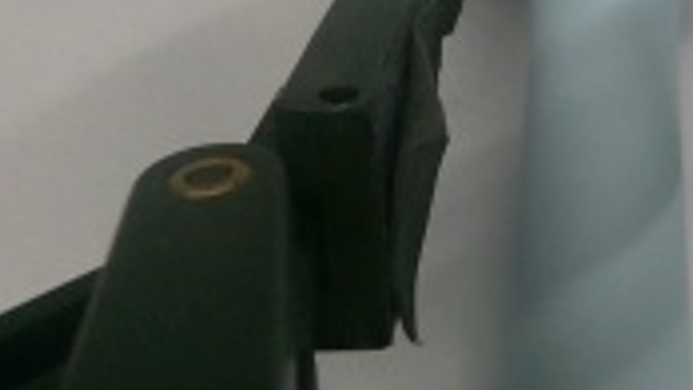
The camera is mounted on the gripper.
what's the real distance the spot at pixel (599, 212) to the spot at pixel (225, 97)
(A) 12.6 centimeters
(B) 44.7 centimeters
(C) 6.7 centimeters
(D) 23.8 centimeters
(C) 6.7 centimeters
Is it the spot at pixel (599, 212) or the spot at pixel (225, 97) that's farther from the camera?
(A) the spot at pixel (599, 212)
(B) the spot at pixel (225, 97)
(B) the spot at pixel (225, 97)
Work out which of the spot at pixel (65, 13) and the spot at pixel (61, 320) is closer to the camera.
(A) the spot at pixel (65, 13)
(B) the spot at pixel (61, 320)
(B) the spot at pixel (61, 320)
